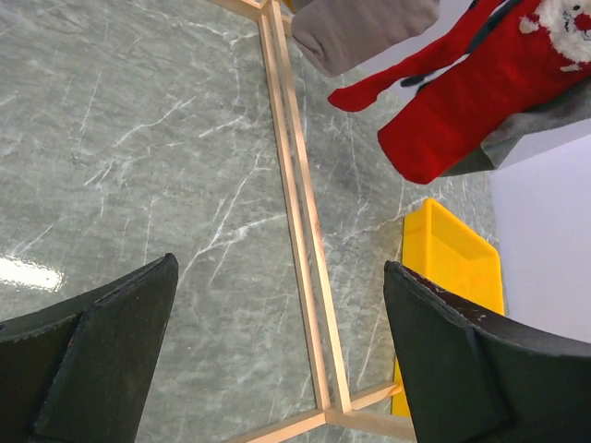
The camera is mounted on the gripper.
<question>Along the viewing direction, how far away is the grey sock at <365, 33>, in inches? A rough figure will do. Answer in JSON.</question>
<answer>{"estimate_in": 14}</answer>
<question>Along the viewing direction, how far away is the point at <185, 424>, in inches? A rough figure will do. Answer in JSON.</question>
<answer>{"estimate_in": 14}</answer>
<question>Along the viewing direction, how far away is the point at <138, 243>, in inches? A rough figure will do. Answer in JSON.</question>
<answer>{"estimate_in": 15}</answer>
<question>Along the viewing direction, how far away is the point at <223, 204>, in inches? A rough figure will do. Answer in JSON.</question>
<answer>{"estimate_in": 18}</answer>
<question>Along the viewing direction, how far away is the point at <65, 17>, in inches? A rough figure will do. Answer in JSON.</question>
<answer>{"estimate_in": 15}</answer>
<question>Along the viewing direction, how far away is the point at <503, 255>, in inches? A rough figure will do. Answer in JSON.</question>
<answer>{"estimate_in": 36}</answer>
